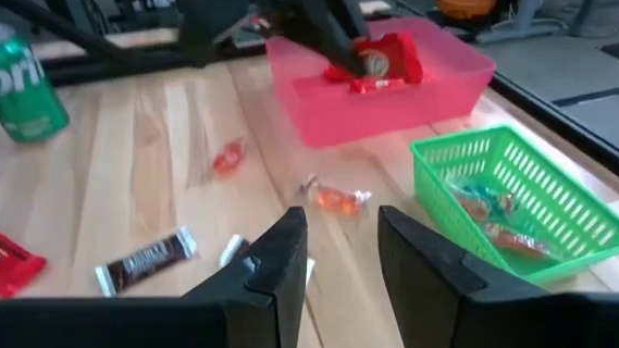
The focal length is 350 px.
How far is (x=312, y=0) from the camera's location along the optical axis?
0.230 m

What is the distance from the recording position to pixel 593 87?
2144mm

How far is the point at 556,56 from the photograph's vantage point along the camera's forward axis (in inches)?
97.20

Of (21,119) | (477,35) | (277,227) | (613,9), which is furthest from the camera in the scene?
(613,9)

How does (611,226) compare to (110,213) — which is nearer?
(611,226)

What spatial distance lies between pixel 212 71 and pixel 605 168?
535 millimetres

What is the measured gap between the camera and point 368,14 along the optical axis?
0.685 metres

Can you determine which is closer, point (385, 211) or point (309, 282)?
point (385, 211)

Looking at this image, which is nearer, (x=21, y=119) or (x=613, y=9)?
(x=21, y=119)

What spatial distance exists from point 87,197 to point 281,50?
30.6 cm

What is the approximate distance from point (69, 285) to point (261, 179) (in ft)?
0.617

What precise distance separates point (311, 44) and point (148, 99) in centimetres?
33.3

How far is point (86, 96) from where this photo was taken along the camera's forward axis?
51.1 centimetres

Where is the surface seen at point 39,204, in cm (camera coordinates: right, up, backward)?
(-26.9, -3.1, -35.7)

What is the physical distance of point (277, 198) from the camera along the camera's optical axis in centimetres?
35.7

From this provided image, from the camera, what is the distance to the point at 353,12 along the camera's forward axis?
254 mm

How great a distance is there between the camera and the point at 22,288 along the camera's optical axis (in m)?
0.289

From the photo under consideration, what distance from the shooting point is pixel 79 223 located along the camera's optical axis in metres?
0.338

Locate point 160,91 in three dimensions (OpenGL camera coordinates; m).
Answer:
(-0.217, 0.120, -0.517)

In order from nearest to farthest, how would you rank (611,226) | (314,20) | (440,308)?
(440,308) < (314,20) < (611,226)

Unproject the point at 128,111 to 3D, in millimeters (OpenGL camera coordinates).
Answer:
(-243, 84, -478)

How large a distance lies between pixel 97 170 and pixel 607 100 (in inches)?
103.09

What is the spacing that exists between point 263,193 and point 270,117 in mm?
135
